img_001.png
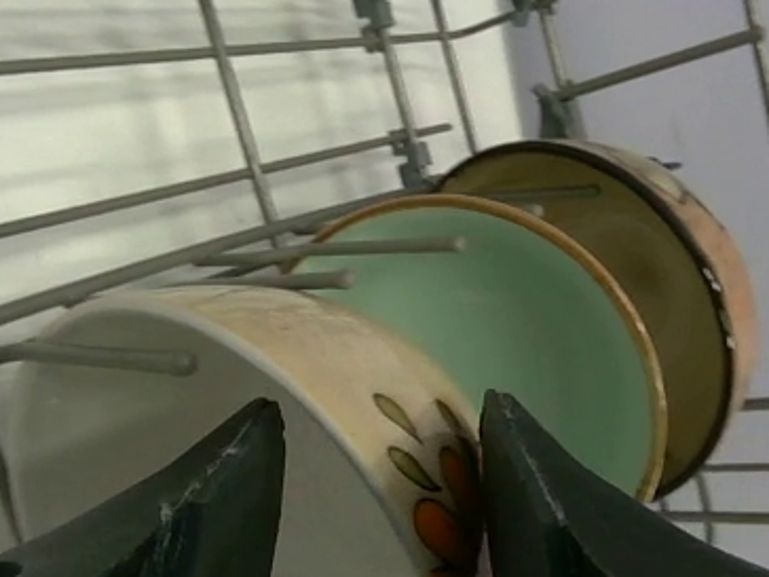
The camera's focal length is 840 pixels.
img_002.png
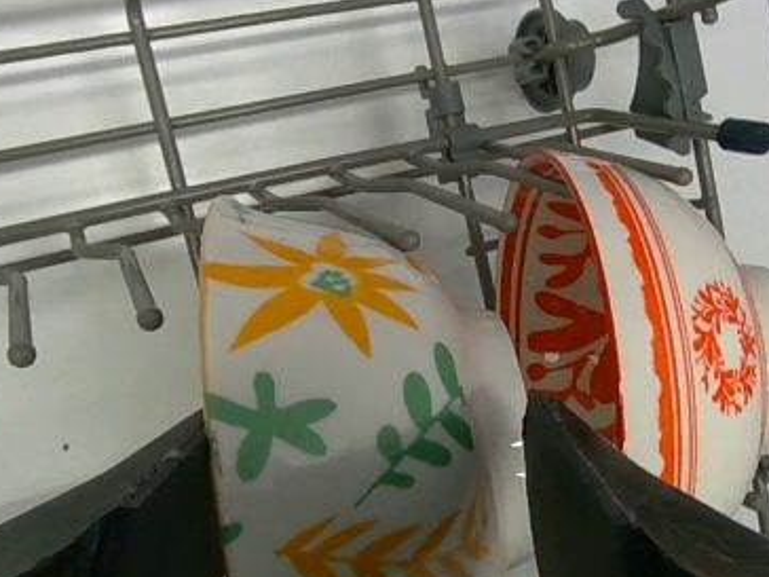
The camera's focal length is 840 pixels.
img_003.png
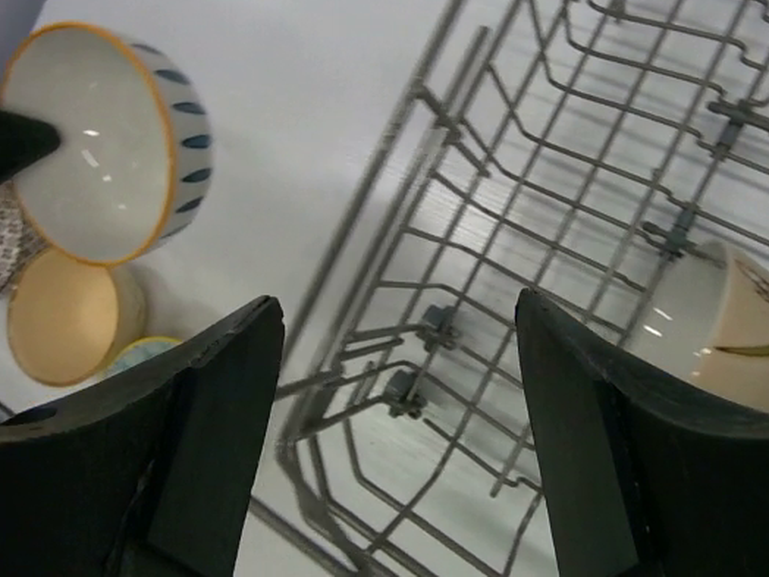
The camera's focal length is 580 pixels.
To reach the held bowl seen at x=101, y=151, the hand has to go left.
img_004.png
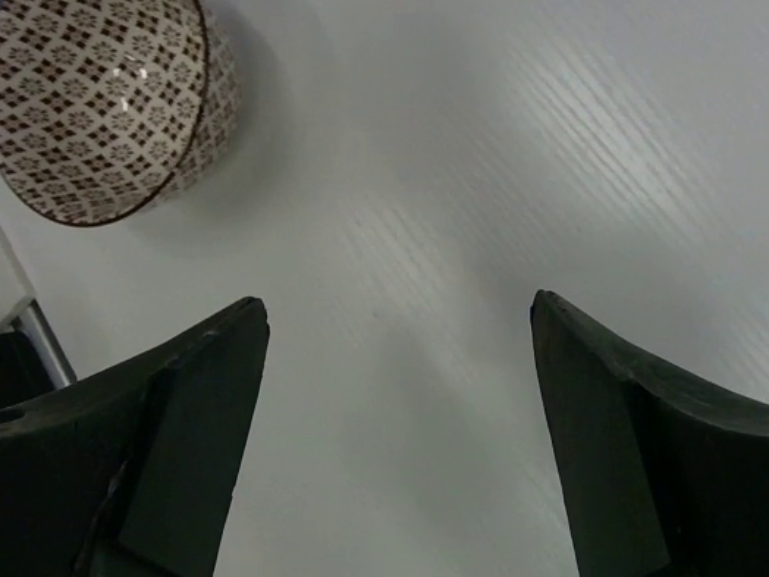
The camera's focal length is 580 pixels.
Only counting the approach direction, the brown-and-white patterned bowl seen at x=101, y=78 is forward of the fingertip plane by 6 in.
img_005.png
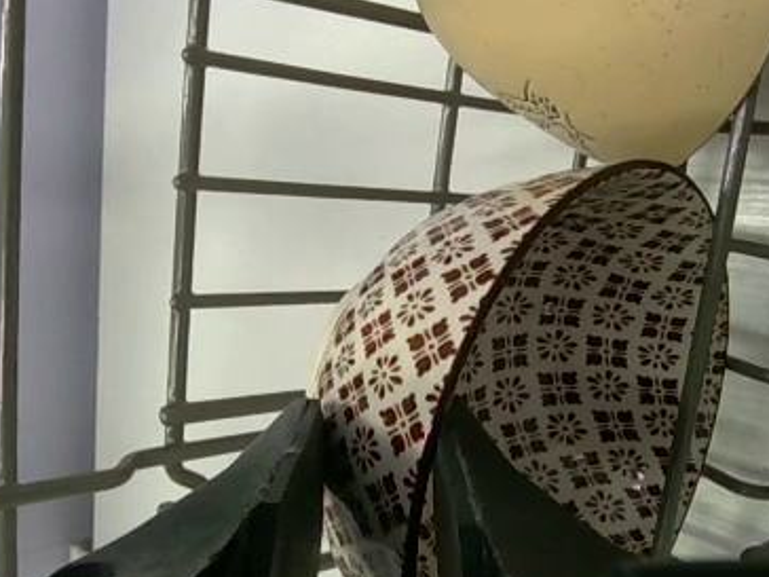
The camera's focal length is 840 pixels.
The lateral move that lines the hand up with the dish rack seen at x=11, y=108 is 3 in left.
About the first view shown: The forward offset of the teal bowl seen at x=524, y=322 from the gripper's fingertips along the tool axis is 3 in.
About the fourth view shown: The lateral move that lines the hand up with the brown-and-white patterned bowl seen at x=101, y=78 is 6 in left.
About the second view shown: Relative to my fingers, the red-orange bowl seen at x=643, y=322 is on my right.
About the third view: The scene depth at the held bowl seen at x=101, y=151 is 12 in.
